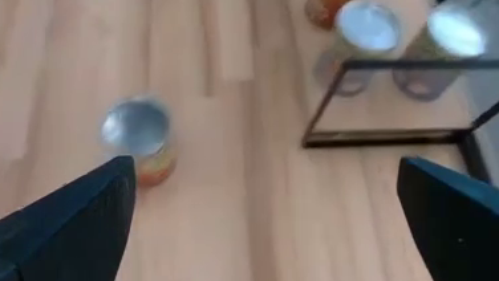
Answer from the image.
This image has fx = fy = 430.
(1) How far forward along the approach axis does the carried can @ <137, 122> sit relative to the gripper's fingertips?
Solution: about 28.8 centimetres
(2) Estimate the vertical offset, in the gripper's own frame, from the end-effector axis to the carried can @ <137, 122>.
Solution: 11.4 centimetres down
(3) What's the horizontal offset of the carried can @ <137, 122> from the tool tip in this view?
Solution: 10.2 centimetres left
